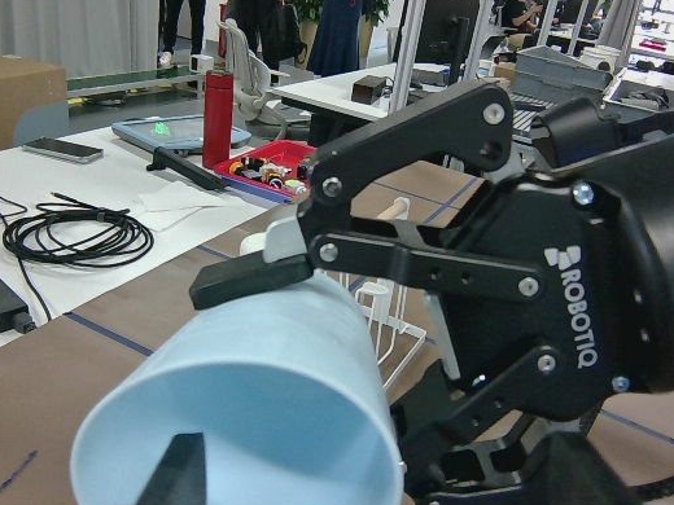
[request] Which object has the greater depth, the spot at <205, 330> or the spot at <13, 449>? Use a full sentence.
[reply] Between the spot at <205, 330> and the spot at <13, 449>, the one lying at greater depth is the spot at <13, 449>.
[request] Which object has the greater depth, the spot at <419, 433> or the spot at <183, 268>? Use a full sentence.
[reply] Between the spot at <419, 433> and the spot at <183, 268>, the one lying at greater depth is the spot at <183, 268>.
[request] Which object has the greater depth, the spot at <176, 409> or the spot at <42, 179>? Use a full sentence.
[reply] Between the spot at <176, 409> and the spot at <42, 179>, the one lying at greater depth is the spot at <42, 179>.
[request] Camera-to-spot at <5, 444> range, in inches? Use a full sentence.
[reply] Measured from the camera, the spot at <5, 444> is 21.2 in away.
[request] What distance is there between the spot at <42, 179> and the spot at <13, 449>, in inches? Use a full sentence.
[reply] The actual distance between the spot at <42, 179> and the spot at <13, 449> is close to 32.3 in.
